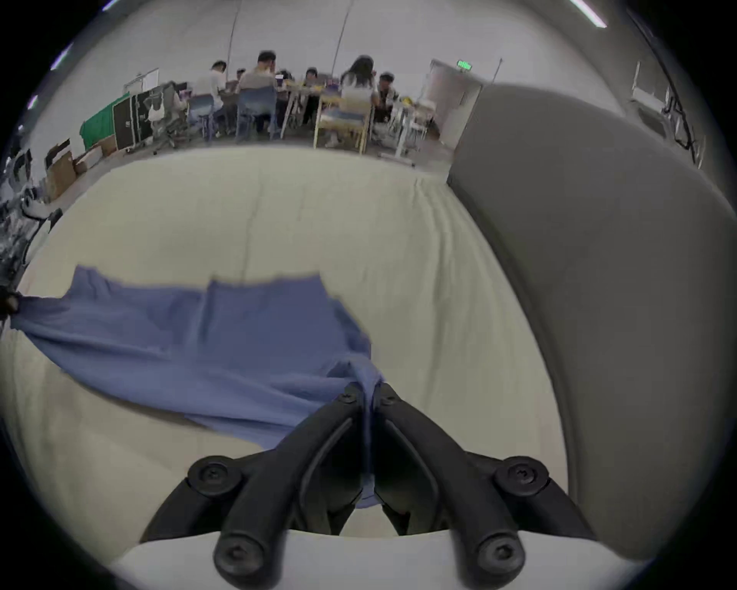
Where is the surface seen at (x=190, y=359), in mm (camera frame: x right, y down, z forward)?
(-219, 79, 204)

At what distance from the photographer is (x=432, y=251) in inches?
16.74

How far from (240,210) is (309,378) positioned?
381 mm

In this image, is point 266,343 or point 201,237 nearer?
point 266,343

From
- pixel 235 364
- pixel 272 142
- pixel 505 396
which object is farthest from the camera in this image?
pixel 272 142

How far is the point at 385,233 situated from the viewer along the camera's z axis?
1.407 ft

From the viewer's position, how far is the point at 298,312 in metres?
0.277

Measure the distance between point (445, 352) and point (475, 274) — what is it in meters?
0.212

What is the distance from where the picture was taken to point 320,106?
1.736 meters

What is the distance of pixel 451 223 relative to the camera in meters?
0.528

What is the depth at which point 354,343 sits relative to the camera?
26.4 cm

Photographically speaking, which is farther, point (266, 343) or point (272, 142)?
point (272, 142)

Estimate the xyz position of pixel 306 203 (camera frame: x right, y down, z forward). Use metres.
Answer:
(-0.137, -0.203, 0.445)

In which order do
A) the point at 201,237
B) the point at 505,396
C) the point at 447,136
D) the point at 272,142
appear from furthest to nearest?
1. the point at 447,136
2. the point at 272,142
3. the point at 201,237
4. the point at 505,396

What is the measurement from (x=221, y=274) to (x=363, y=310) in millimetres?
226

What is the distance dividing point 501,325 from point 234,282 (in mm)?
446

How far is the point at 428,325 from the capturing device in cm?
31.2

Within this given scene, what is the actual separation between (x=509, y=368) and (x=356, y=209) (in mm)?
436

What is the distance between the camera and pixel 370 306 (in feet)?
1.022

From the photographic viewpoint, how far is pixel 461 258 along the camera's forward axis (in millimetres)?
437

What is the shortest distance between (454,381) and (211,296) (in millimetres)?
360

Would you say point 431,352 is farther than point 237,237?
No

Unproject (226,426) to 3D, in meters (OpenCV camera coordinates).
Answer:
(-0.155, 0.143, 0.178)
